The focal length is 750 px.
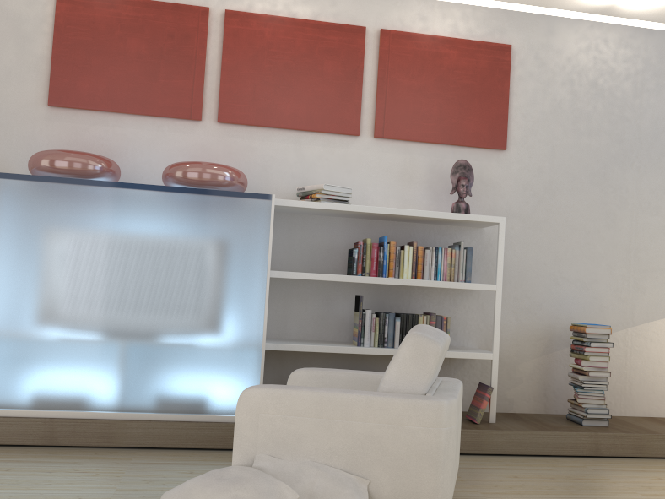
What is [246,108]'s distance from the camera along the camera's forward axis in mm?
5271

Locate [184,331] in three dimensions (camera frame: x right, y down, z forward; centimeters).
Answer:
(-88, 49, 452)

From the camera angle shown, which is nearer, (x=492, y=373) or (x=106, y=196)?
(x=106, y=196)

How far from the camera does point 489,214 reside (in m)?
5.52

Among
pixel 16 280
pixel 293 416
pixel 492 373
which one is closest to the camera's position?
pixel 293 416

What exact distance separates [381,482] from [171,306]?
6.49ft

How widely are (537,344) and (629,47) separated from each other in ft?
7.93

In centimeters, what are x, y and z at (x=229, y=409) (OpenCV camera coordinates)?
(-62, 96, 453)

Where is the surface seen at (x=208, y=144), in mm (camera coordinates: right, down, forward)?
(-858, -728, 5260)

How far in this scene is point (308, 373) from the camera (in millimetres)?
3918

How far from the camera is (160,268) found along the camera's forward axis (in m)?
4.51

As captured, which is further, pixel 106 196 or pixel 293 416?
pixel 106 196

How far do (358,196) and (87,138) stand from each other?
1893mm

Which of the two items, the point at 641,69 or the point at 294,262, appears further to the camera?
the point at 641,69

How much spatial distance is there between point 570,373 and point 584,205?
129cm

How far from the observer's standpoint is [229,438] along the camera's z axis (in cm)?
450

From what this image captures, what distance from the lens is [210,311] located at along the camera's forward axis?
454cm

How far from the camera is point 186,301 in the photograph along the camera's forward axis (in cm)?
453

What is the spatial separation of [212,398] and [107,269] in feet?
3.21

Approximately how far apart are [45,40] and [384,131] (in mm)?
2378

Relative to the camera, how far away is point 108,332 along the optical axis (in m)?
4.46

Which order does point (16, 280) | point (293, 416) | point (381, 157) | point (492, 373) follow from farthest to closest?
point (381, 157) > point (492, 373) > point (16, 280) > point (293, 416)

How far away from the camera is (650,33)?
576 cm
